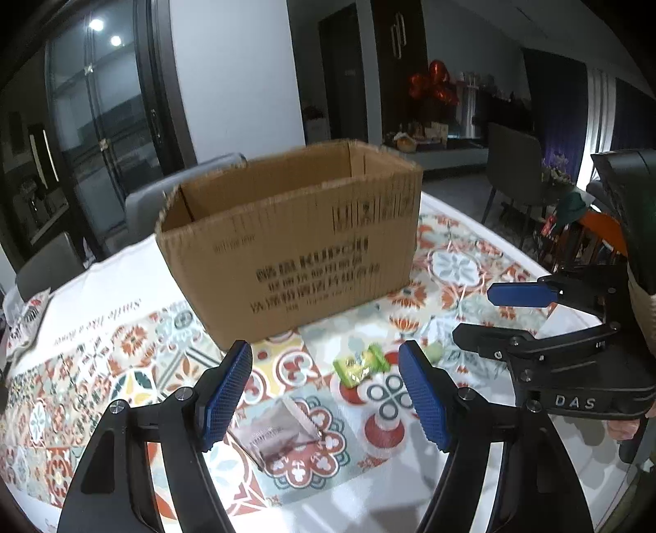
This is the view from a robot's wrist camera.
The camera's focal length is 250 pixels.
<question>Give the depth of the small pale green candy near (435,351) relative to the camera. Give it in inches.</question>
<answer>About 8.7 in</answer>
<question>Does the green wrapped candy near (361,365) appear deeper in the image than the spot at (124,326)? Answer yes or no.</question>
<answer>No</answer>
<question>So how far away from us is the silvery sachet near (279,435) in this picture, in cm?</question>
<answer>About 16.6 cm</answer>
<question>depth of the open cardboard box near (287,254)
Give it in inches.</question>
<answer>About 7.9 in</answer>
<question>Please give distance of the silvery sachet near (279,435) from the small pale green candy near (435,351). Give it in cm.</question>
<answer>About 16.0 cm</answer>
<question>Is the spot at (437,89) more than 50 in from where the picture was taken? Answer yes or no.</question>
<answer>Yes</answer>
